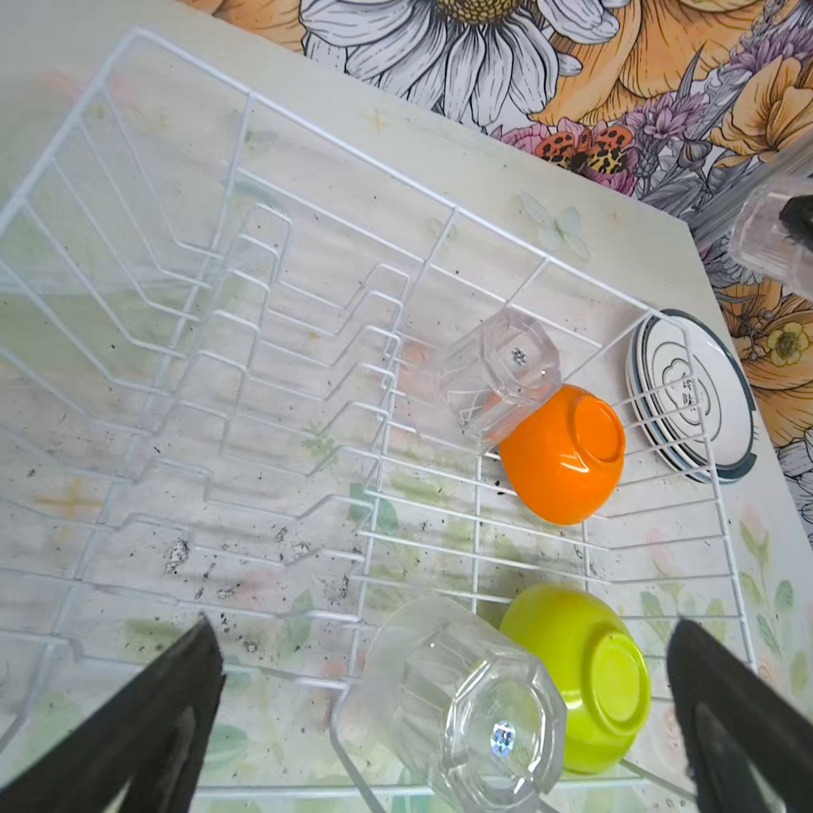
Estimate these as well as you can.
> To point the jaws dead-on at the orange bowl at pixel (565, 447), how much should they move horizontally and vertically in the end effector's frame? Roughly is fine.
92 mm right; 101 mm down
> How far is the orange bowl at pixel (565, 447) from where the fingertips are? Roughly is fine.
264 mm
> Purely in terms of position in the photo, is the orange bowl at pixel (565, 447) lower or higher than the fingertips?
higher
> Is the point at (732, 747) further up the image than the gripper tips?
no
